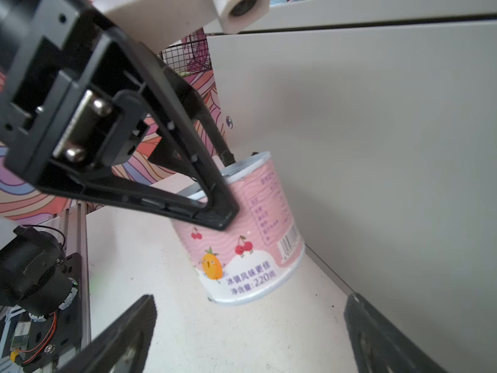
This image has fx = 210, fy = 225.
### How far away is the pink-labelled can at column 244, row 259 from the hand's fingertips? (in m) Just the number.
0.02

